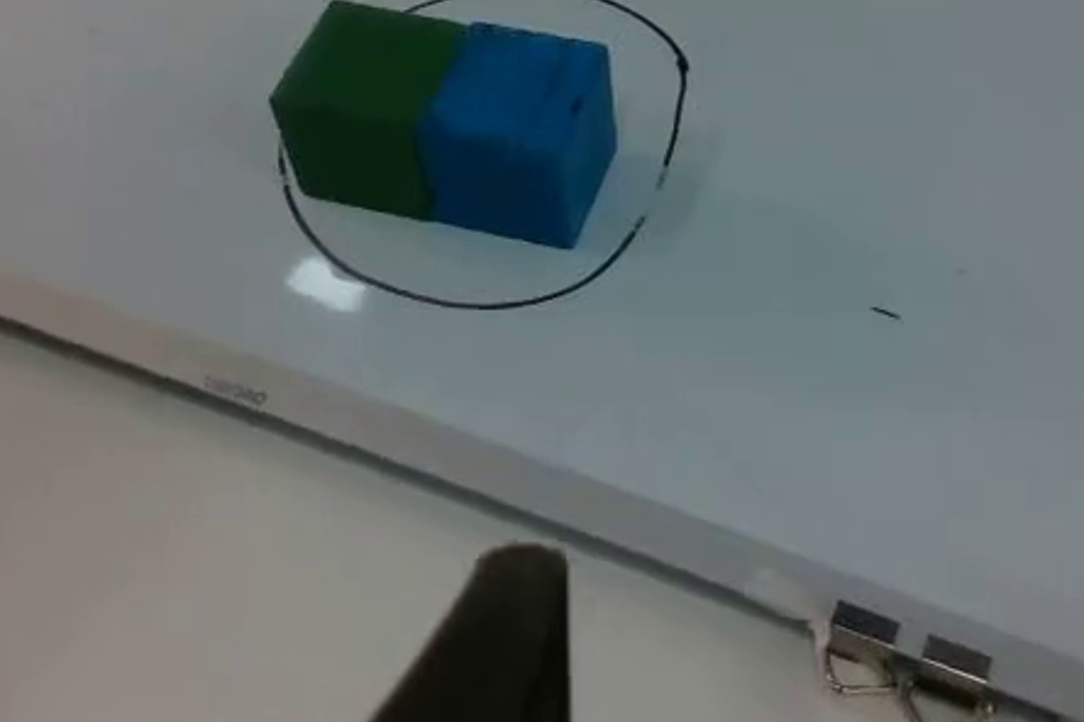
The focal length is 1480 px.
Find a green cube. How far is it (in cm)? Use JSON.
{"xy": [360, 84], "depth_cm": 47.1}
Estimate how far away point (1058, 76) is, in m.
0.534
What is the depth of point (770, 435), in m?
0.441
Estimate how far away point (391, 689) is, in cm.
39.9
